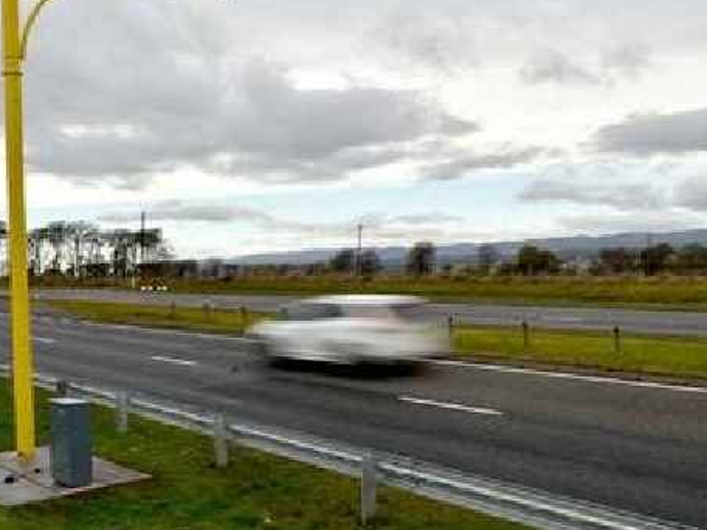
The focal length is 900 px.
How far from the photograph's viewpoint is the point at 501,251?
230ft

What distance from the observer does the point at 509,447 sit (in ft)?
39.9

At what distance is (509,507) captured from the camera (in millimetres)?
7677

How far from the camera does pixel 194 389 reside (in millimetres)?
17969

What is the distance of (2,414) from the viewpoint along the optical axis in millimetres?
14658

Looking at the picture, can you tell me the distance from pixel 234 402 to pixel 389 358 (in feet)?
14.4

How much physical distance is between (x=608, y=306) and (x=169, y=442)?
31848 millimetres

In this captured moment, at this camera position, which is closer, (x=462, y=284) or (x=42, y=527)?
(x=42, y=527)

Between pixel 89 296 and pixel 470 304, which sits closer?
pixel 470 304

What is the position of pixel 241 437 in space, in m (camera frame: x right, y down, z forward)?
(-1.37, 2.10, 10.94)

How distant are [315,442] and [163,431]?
4083 mm

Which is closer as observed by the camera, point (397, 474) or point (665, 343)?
point (397, 474)

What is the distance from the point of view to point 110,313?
40.8m

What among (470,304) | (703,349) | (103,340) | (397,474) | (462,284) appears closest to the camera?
(397,474)

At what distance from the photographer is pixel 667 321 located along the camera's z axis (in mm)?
31345

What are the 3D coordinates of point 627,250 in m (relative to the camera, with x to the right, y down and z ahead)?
(18.22, -0.99, 61.49)

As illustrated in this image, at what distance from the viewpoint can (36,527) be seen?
29.1 feet

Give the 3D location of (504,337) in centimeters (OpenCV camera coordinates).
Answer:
(418, 200, 2540)

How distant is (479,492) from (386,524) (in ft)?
4.41

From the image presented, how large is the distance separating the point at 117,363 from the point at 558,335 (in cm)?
1229

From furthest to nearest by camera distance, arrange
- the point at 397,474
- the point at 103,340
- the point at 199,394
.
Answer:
the point at 103,340 > the point at 199,394 > the point at 397,474

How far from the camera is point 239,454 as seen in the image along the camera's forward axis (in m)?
11.9

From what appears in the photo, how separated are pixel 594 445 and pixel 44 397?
973 centimetres
